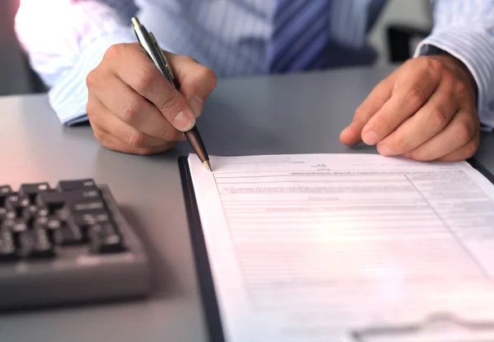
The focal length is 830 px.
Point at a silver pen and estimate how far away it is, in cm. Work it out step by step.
Location: (170, 76)
Edge pixels: (137, 18), (209, 170)
Apparent span = sqrt((209 - 137)**2 + (170 - 18)**2) = 168 px
True span ~ 13.1 cm
Distance = focal length * true span / apparent span = 830 * 13.1 / 168 = 64.7 cm
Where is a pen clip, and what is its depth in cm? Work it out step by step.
Location: (162, 56)
Edge pixels: (150, 32), (174, 79)
Apparent span = sqrt((174 - 150)**2 + (79 - 32)**2) = 53 px
True span ~ 4.1 cm
Distance = focal length * true span / apparent span = 830 * 4.1 / 53 = 64.2 cm
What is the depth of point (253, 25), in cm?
94.5
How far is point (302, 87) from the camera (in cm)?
85.5
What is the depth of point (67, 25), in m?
0.820
